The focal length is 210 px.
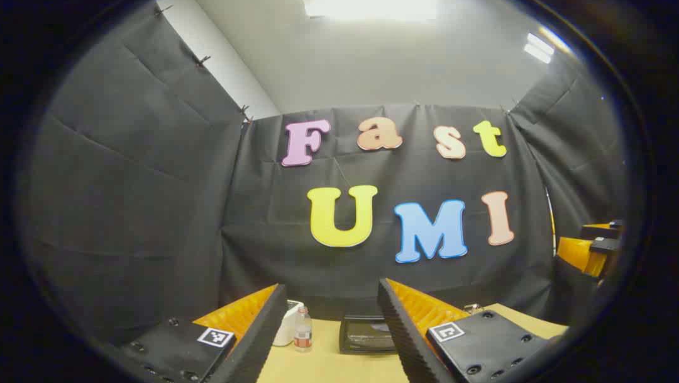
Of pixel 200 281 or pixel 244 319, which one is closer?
pixel 244 319

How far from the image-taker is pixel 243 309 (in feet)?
0.303

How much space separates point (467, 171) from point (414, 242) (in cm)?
55.7

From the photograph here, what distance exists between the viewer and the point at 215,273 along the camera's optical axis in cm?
81.4

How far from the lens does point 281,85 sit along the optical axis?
2690mm

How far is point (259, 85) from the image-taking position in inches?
102.14

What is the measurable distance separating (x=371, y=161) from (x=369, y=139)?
178 millimetres

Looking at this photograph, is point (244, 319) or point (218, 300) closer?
point (244, 319)

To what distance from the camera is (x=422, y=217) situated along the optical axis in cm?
92.3

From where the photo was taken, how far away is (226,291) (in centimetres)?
86.8

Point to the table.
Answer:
(325, 379)

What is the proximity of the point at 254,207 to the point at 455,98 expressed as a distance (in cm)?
316.1

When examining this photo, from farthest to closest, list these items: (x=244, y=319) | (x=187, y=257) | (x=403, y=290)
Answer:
(x=187, y=257), (x=403, y=290), (x=244, y=319)

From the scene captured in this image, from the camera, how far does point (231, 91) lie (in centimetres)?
192.0

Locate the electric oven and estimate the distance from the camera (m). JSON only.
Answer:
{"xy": [366, 335], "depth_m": 0.495}

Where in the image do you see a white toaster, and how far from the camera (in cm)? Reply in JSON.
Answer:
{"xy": [287, 324], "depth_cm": 54.9}

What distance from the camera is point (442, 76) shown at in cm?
211.9

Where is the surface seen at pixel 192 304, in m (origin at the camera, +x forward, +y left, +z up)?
(0.599, 0.666, -0.598)

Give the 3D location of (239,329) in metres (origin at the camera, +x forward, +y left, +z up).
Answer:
(0.070, 0.050, -0.081)

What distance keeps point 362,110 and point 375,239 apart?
96.9 cm
